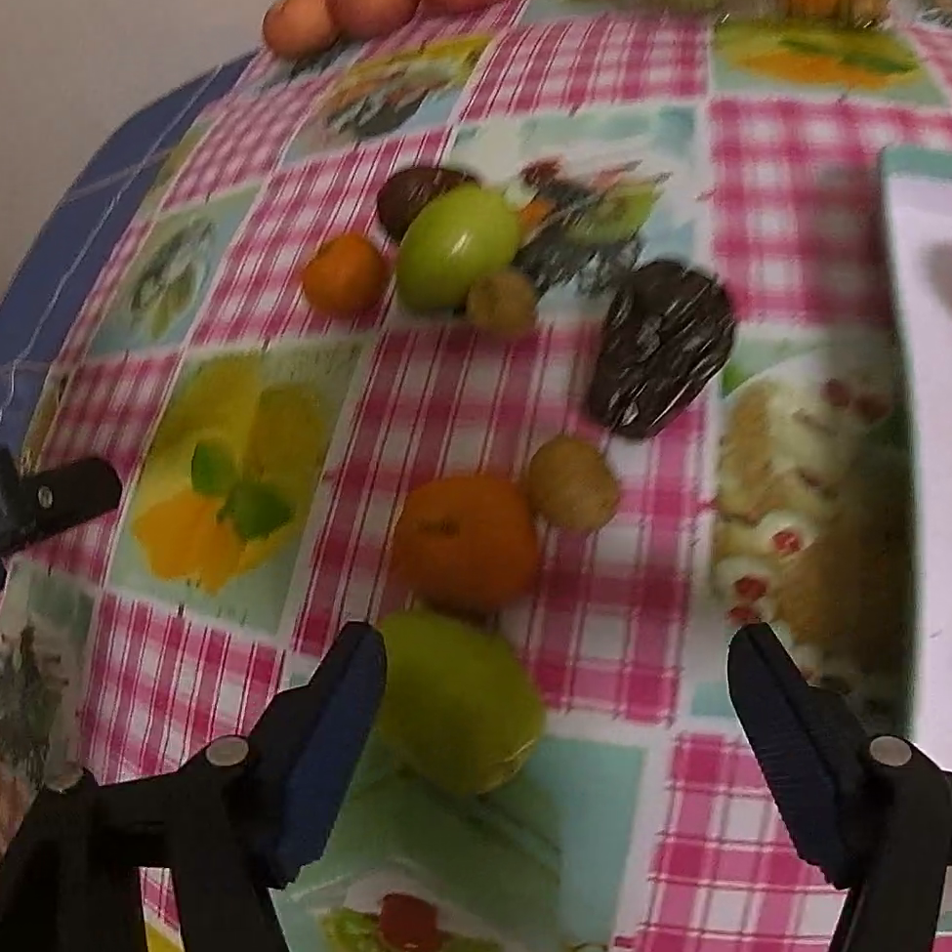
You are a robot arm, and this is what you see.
Query: I'd like to know the width of the small brown fruit at x=567, y=481. (in inches) A rough figure will do. Use a full sentence.
Result: The breadth of the small brown fruit at x=567, y=481 is about 1 inch.
Query: How far from the camera would you say the dark round fruit at x=410, y=186 is, in inches? A rough figure will do. Use a full sentence.
Result: Measured from the camera, the dark round fruit at x=410, y=186 is 8 inches away.
Query: Check which of the dark wrinkled fruit at x=671, y=323 and the green fruit at x=459, y=716 is farther from the camera. Use a full sentence.
Result: When the dark wrinkled fruit at x=671, y=323 and the green fruit at x=459, y=716 are compared by camera distance, the farther is the dark wrinkled fruit.
Query: The small brown fruit at x=567, y=481 is how far from the camera, in inches? A rough figure will do. Use a full sentence.
Result: The distance between the camera and the small brown fruit at x=567, y=481 comes out to 6 inches.
